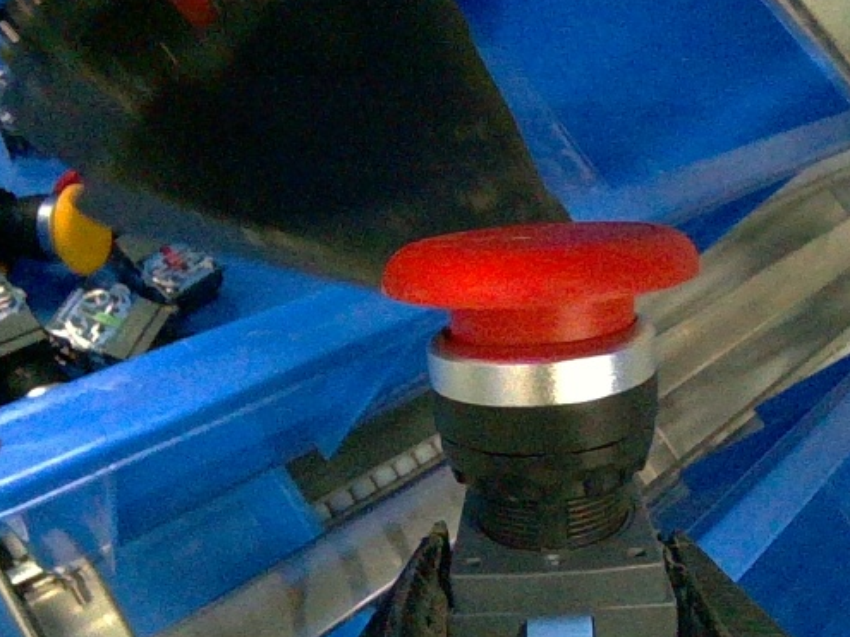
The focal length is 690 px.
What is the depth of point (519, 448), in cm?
8.1
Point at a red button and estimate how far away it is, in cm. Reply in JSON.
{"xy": [524, 284], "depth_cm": 7.4}
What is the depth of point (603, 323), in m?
0.08
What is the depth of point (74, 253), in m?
0.30
